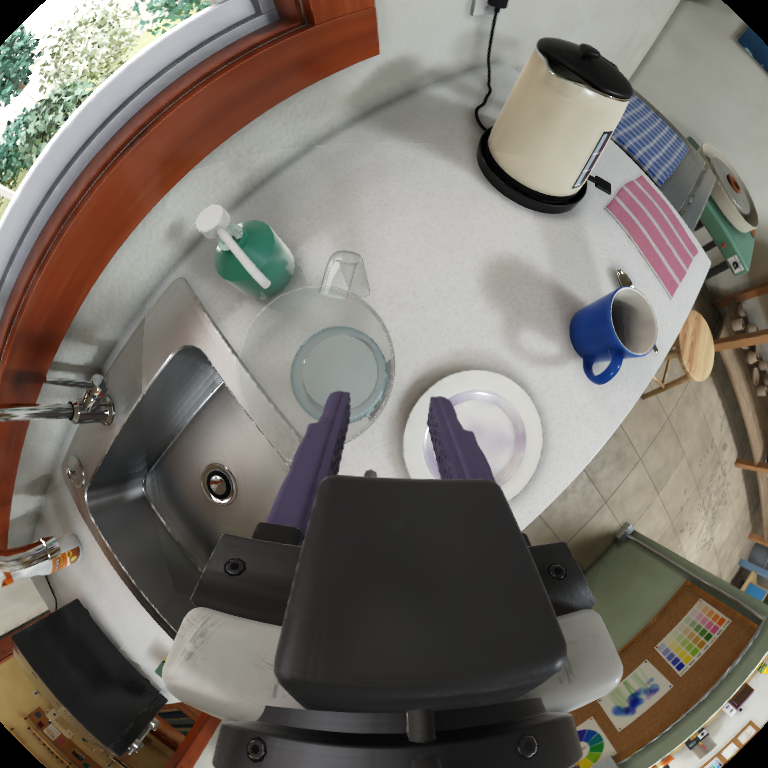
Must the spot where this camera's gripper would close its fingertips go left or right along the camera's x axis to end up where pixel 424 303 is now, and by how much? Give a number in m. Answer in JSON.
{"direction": "right", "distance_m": 0.046}

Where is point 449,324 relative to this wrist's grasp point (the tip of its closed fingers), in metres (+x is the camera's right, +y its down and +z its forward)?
(0.075, -0.084, 0.189)

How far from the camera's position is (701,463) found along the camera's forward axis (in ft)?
3.771

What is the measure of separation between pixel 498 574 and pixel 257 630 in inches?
1.58

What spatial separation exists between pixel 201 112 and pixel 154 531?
765mm

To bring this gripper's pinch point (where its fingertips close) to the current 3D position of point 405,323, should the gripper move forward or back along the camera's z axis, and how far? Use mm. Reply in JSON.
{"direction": "forward", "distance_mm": 192}

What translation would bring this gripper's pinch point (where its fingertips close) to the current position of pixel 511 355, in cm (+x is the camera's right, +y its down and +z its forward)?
(15.2, -4.8, 18.4)

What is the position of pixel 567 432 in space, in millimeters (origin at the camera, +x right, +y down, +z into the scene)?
(235, 62, 344)

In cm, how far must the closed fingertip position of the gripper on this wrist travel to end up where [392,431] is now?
19.3

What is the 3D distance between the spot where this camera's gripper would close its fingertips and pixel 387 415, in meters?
0.190

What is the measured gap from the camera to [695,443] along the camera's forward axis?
45.68 inches

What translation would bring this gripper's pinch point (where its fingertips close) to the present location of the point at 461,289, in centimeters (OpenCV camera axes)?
(9.2, -12.9, 19.0)

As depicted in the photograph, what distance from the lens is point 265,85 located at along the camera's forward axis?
216 millimetres

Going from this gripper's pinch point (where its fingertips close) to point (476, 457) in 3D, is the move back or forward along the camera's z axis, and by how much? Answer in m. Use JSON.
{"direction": "back", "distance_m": 0.058}

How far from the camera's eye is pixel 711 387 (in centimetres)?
116.3

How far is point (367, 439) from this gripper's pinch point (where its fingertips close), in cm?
19.7

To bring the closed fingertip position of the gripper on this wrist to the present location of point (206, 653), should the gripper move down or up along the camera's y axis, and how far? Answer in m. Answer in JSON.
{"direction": "down", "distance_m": 0.030}

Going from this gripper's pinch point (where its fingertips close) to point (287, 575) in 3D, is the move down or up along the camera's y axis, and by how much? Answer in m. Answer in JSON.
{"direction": "down", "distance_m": 0.024}

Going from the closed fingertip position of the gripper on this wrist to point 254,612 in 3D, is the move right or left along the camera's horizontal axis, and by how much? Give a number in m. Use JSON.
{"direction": "left", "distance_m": 0.026}

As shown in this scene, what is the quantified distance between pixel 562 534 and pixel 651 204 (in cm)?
141.1
